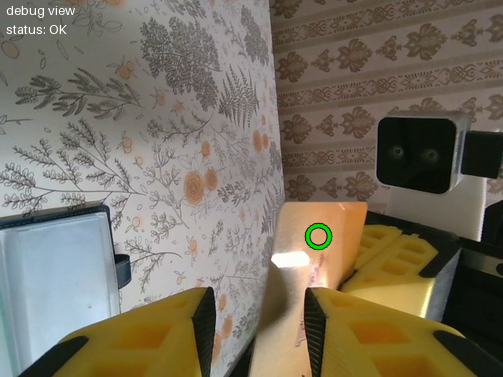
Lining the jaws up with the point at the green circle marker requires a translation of 0.018 m right and 0.017 m up.
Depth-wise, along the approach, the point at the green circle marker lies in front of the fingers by 0.010 m.
